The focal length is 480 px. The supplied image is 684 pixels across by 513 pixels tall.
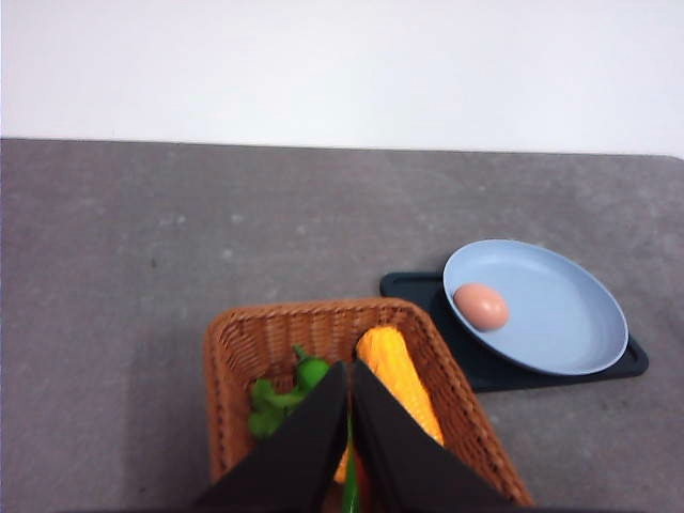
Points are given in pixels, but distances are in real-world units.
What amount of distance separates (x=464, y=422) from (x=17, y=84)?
691 millimetres

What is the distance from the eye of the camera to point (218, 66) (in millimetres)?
700

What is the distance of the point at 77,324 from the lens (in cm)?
45.3

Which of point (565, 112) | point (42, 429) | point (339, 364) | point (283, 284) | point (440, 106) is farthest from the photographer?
point (565, 112)

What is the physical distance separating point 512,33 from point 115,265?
0.688 meters

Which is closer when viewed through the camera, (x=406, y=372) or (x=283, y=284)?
(x=406, y=372)

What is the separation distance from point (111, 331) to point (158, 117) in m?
0.390

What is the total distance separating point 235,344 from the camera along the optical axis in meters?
0.406

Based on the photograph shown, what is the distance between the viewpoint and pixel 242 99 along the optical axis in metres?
0.740

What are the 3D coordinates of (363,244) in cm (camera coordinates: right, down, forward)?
(1.1, -1.5, 62.8)

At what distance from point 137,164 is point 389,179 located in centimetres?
37.1

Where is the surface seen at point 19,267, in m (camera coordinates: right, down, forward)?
(-0.340, 0.012, 0.494)

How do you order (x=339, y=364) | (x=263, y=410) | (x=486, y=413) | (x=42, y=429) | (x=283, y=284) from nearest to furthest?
1. (x=339, y=364)
2. (x=263, y=410)
3. (x=42, y=429)
4. (x=486, y=413)
5. (x=283, y=284)

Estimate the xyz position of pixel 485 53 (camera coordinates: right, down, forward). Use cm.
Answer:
(21.4, -33.3, 80.4)

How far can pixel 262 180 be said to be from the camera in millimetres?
707

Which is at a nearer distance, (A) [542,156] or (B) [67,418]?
(B) [67,418]

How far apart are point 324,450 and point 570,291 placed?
1.924ft

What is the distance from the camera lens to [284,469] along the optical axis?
77 millimetres

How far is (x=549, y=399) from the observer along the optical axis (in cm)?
48.1

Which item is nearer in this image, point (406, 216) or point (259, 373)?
point (259, 373)

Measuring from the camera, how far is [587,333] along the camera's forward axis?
55.4 centimetres

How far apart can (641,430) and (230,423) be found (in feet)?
1.274

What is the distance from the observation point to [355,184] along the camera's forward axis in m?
0.744
